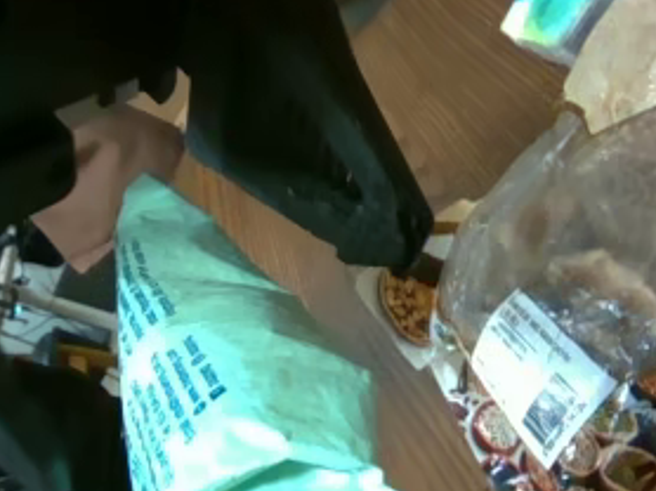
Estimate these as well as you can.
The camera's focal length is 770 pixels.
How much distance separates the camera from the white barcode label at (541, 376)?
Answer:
approx. 25.1 cm
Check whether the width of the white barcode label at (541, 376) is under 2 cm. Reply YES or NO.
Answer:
NO
